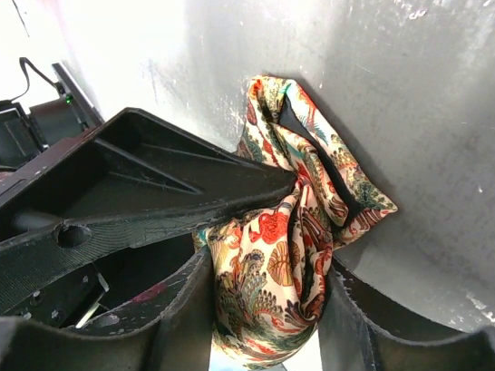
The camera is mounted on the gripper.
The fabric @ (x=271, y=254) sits 3.7 cm from the gripper's fingertips.
